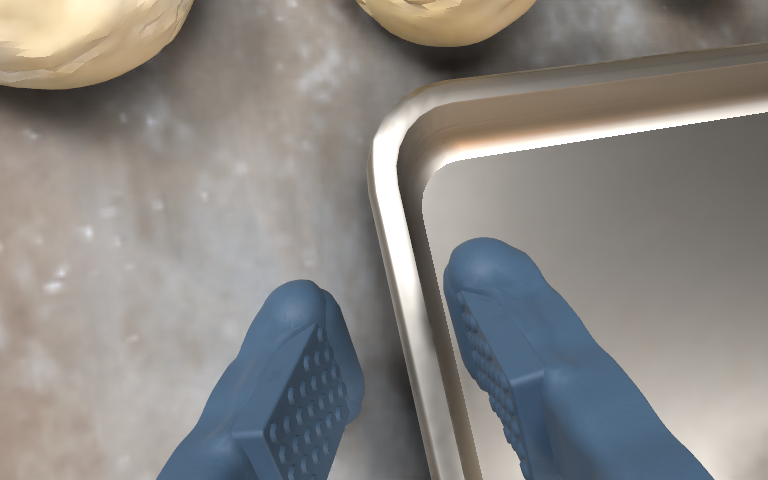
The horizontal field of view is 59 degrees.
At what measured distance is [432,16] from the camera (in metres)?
0.156

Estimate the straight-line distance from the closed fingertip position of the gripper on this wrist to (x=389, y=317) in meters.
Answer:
0.027

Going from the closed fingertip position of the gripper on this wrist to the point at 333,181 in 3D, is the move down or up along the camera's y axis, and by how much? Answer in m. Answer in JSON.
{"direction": "up", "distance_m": 0.031}

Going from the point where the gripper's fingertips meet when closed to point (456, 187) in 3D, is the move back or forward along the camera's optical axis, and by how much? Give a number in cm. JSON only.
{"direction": "forward", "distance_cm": 3.6}

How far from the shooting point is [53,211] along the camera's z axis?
147mm

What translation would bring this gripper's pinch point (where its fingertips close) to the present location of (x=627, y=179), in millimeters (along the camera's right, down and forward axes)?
(62, -33, 48)

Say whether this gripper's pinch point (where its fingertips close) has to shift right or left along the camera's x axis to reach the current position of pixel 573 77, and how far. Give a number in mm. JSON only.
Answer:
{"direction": "right", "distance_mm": 42}

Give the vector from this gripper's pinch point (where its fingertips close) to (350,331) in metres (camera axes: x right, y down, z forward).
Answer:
(-0.011, 0.005, 0.024)

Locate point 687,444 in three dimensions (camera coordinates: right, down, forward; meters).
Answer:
(0.078, 0.052, 0.174)

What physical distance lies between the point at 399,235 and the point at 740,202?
0.107 metres

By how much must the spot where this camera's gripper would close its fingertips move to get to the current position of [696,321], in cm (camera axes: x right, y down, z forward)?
(7.9, 0.5, 4.6)

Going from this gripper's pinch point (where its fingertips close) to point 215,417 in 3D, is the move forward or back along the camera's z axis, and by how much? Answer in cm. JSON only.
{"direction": "back", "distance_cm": 2.7}

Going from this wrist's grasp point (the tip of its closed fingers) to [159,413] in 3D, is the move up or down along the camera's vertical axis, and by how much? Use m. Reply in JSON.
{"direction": "down", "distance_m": 0.020}

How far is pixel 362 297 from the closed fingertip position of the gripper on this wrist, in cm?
2.8

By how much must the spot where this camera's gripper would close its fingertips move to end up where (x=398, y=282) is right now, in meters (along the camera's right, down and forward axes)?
(-0.001, -0.008, 0.010)

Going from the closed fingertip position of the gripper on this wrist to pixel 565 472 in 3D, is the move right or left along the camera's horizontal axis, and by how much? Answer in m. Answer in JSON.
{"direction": "right", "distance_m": 0.022}

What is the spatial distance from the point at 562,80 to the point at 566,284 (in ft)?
0.166

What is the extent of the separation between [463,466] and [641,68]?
106 millimetres

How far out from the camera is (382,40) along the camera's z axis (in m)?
0.174

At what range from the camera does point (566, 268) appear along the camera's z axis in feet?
0.571
